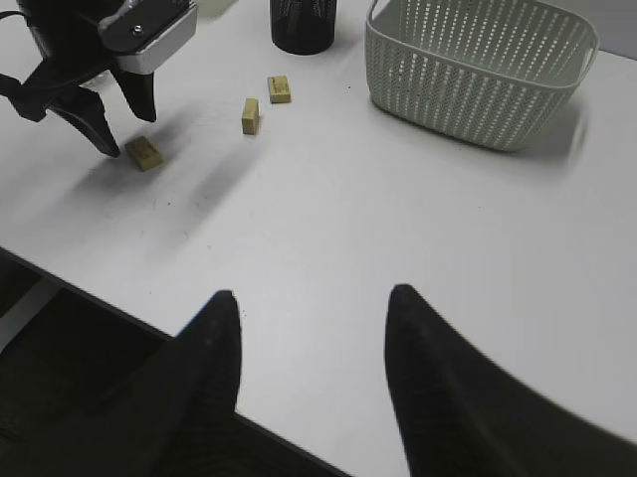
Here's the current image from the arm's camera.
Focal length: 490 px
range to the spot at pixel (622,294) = 39 cm.
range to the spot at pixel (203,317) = 10 cm.
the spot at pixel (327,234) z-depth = 42 cm.
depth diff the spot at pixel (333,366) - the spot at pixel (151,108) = -8 cm.
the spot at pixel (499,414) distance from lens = 7 cm.
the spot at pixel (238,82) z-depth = 54 cm.
